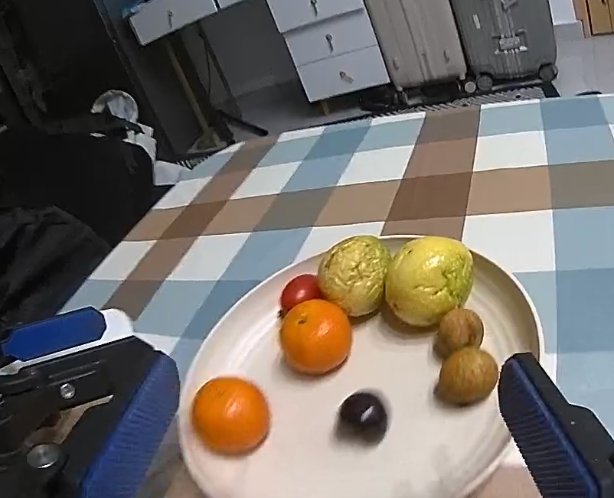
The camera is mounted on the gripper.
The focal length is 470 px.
Q: Along the viewing direction, how far away is the point at (148, 80) (centimeters)?
A: 201.5
Q: Tell me the distance from the viewpoint to the point at (228, 440). Report lengths in centimeters.
A: 22.3
Q: I want to know how far the point at (263, 219) is from the camera. Report lengths in centimeters.
A: 45.0
Q: please estimate depth for the point at (476, 79)
Report lengths in centimeters.
A: 161.0
Q: Of the point at (346, 92) and the point at (21, 245), which has the smaller depth?
A: point at (21, 245)
Q: Depth to the point at (6, 310), please. Report lengths in centimeters.
A: 62.1
